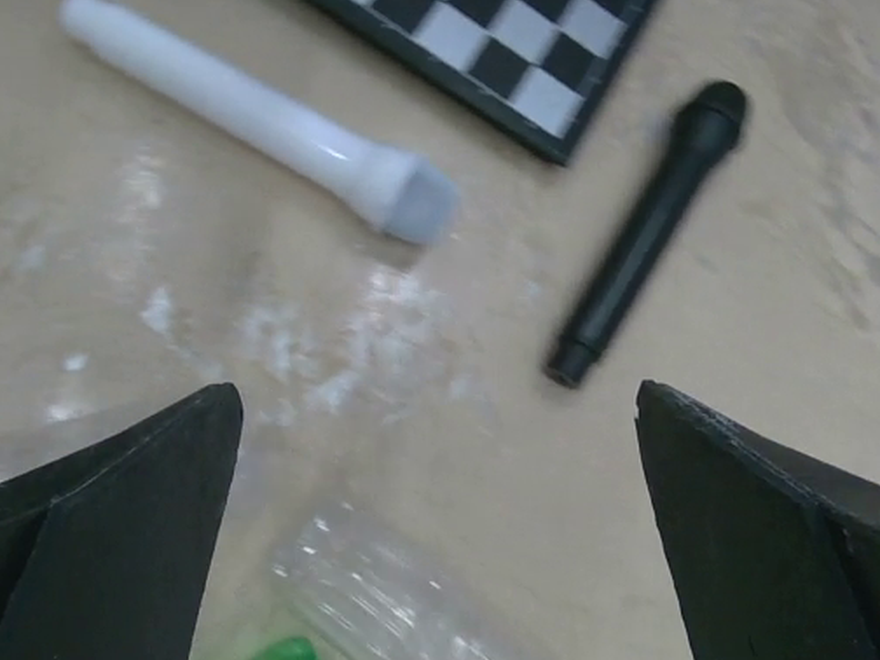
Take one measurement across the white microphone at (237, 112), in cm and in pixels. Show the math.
True span ≈ 23.2 cm
Edges: (62, 24), (449, 218)
Apparent span = √((449 − 62)² + (218 − 24)²) = 433 px
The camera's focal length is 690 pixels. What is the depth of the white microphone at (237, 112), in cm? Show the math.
Depth = focal length × true span / apparent span = 690 × 23.2 / 433 = 37.0 cm
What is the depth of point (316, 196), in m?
0.40
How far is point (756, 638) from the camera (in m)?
0.09
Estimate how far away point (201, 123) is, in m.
0.39
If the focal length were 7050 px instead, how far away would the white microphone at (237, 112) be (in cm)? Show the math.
Depth = focal length × true span / apparent span = 7050 × 23.2 / 433 = 377.7 cm
